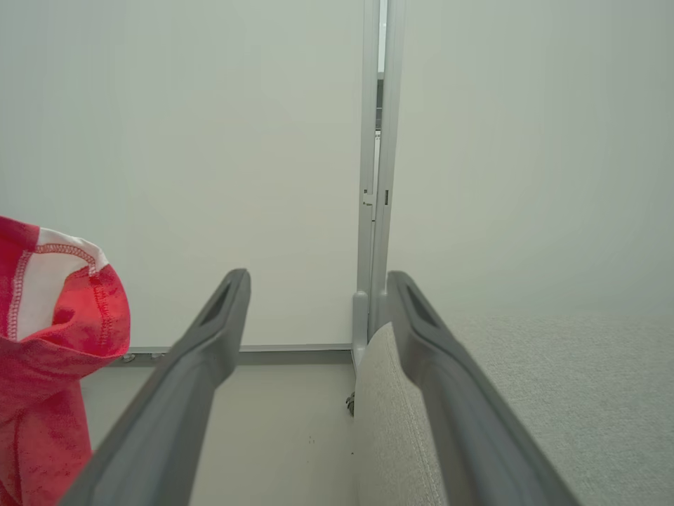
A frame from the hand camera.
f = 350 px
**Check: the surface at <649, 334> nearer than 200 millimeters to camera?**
Nope.

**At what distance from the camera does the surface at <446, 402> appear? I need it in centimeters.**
7.1 centimeters.

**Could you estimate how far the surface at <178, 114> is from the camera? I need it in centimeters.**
About 73.9 centimeters from the camera.

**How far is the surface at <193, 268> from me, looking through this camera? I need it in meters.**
That's 0.857 meters.

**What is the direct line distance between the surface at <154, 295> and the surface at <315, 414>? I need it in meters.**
Around 0.513 meters, point to point.

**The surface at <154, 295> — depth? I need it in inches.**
It's 34.2 inches away.

